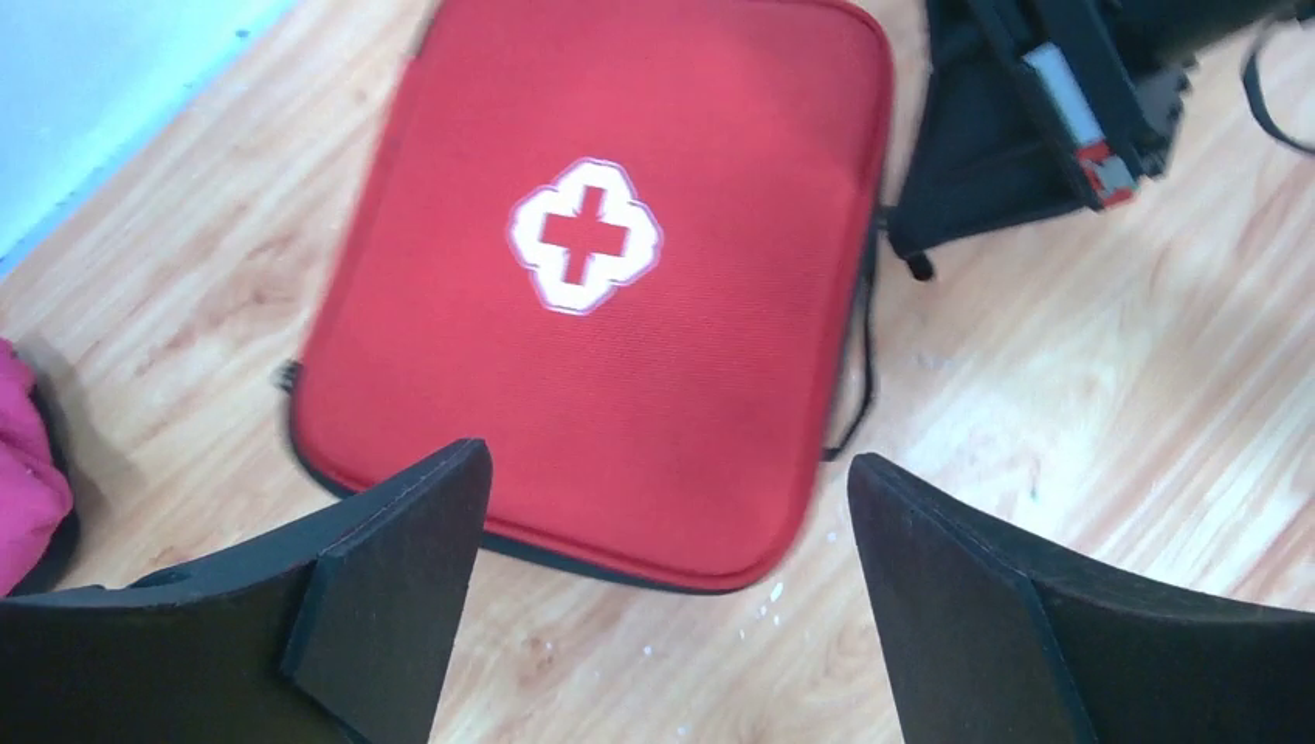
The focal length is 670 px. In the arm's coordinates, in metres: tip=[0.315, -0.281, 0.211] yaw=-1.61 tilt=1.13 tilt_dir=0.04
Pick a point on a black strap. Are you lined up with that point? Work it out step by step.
Black strap: at (1253, 86)
Where the gripper would land if lowered vertically: (715, 499)
Error right in the picture: about 0.272 m
Error up in the picture: about 0.220 m
Picture right, in the arm's axes = (cos(yaw), sin(yaw)) = (cos(-1.61), sin(-1.61)) = (-0.039, -0.999)
Picture up, in the arm's axes = (-sin(yaw), cos(yaw)) = (0.999, -0.039)
Move = error right * picture right + error up * picture up = 0.272 * (-0.039, -0.999) + 0.220 * (0.999, -0.039) = (0.209, -0.280) m
Goal = tip + move = (0.315, -0.281) + (0.209, -0.280) = (0.524, -0.561) m
Length of the move = sqrt(0.209^2 + (-0.280)^2) = 0.349 m
Lined up (within 0.02 m)? 0.349 >= 0.02, so no
